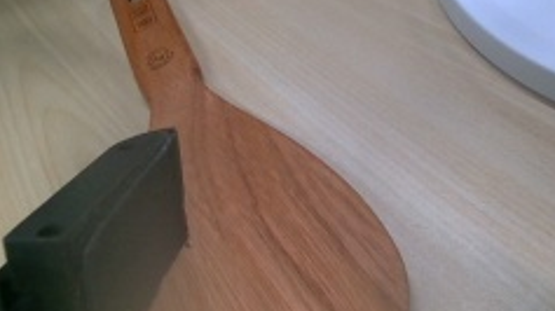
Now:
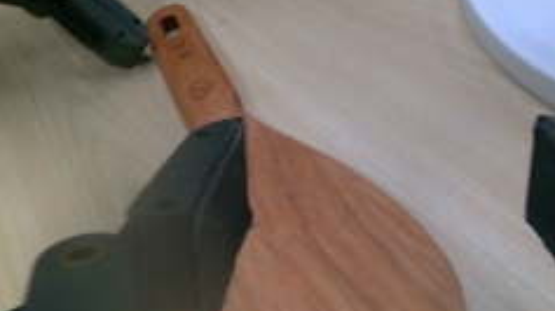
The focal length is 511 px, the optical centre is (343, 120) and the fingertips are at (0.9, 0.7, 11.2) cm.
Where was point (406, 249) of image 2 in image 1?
[355, 233]
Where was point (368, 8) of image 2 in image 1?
out of view
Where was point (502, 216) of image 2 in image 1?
[460, 194]
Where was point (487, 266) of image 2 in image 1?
[442, 246]
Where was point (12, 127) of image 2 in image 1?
out of view
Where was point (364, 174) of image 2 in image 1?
[320, 152]
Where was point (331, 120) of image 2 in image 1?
[291, 94]
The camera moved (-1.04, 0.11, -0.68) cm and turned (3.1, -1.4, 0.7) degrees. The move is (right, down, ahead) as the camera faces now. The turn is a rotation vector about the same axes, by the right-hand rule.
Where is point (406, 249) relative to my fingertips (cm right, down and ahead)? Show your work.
In image 1: (355, 233)
Lens distortion: small
Corrected for the turn = (355, 233) rotated by (-3.1, 1.4, -0.7) degrees = (369, 262)
Disparity in x = 369 - 406 = -37 px
Pixels from centre = 369 - 343 = 26 px
Depth = (focal length × move right - pixels from centre × move ahead) / disparity = (511 × (-1.04) - 26 × (-0.68)) / (-37) = (-531.44 - (-17.68)) / (-37) = -513.76 / (-37) = 13.9 cm
Right of the camera = (x - centre x) × depth / focal length = (406 - 343) × 13.9 / 511 = 1.7 cm
Down from the camera = (y - centre y) × depth / focal length = (249 - 120) × 13.9 / 511 = 3.5 cm
From the fingertips = (right, down, depth) - fingertips = (1.7, 3.5, 13.9) - (0.9, 0.7, 11.2) = (0.8, 2.8, 2.7) cm
Between the fingers? no
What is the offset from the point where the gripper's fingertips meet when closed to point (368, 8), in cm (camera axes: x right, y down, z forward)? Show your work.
In image 1: out of view, so can't triangulate
Estimated depth ≈ 23.4 cm
Right of the camera = (x - centre x) × depth / focal length = (368 - 343) × 23.4 / 511 = 1.1 cm
Down from the camera = (y - centre y) × depth / focal length = (8 - 120) × 23.4 / 511 = -5.1 cm
From the fingertips = (right, down, depth) - fingertips = (1.1, -5.1, 23.4) - (0.9, 0.7, 11.2) = (0.2, -5.8, 12.2) cm
Between the fingers? no
